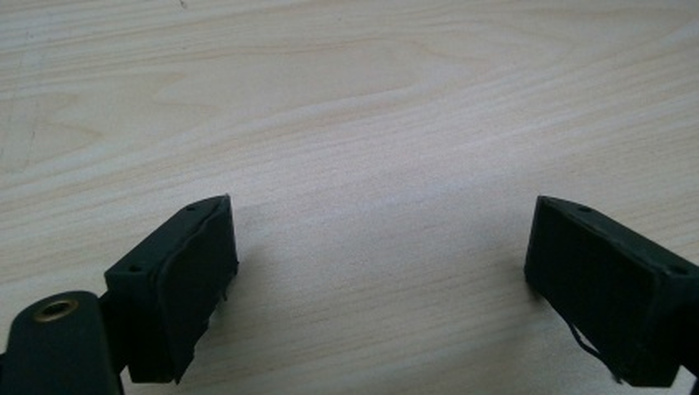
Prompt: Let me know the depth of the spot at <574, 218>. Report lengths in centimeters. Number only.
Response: 7.2

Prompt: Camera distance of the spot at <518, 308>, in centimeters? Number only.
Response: 9.8

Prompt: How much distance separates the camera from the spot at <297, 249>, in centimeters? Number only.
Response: 10.6

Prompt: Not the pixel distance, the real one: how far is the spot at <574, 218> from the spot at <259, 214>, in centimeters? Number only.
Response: 8.3

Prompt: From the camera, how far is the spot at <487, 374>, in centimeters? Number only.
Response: 9.0

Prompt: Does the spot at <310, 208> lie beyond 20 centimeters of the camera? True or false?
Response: false

